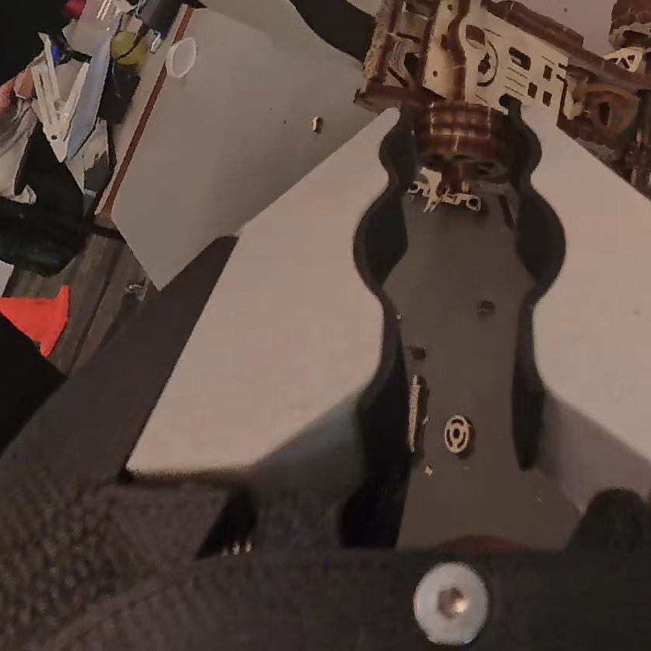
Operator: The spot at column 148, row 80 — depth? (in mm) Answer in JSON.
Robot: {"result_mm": 795}
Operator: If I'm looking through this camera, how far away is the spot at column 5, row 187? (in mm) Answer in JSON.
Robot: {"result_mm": 2200}
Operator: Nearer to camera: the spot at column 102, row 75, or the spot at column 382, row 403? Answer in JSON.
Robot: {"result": "spot at column 382, row 403"}
